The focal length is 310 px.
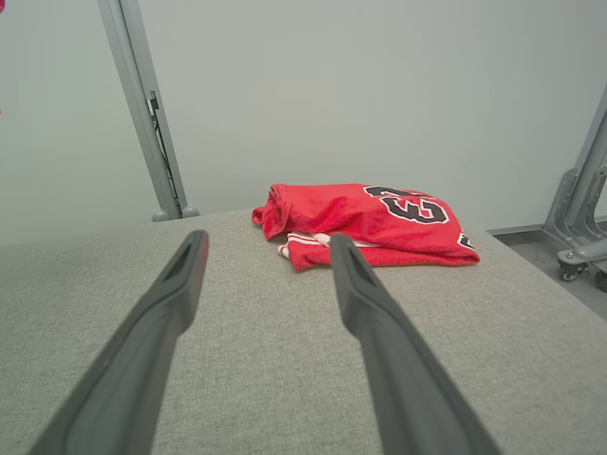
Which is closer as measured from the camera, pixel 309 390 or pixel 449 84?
pixel 309 390

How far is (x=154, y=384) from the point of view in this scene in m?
0.060

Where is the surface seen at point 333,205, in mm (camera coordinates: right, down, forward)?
(32, -24, 337)

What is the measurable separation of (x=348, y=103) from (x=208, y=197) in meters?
0.368

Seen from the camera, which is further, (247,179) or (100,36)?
(247,179)

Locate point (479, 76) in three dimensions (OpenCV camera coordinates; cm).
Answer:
(36.7, -31.6, 66.9)

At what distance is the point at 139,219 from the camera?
0.687 m

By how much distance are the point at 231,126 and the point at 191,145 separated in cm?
9.4

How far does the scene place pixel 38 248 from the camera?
368 millimetres

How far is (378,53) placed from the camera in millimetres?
612

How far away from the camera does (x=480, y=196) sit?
2.737 ft

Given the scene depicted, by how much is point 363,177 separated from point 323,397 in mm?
605

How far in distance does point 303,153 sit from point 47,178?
55.6cm

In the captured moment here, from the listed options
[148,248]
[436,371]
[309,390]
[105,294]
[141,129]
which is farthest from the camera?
[141,129]

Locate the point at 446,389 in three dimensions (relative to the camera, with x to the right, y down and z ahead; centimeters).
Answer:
(2.8, 3.3, 6.4)

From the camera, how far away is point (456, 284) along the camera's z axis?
0.292m

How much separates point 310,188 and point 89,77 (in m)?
0.489

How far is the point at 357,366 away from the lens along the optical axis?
0.220m

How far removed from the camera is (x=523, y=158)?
0.797 m

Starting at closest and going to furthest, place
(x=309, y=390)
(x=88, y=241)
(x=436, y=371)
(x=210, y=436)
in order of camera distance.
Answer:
(x=436, y=371) → (x=210, y=436) → (x=309, y=390) → (x=88, y=241)

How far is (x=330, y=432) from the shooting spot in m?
0.184

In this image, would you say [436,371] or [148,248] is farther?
[148,248]

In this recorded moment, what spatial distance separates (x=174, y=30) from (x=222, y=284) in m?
0.493
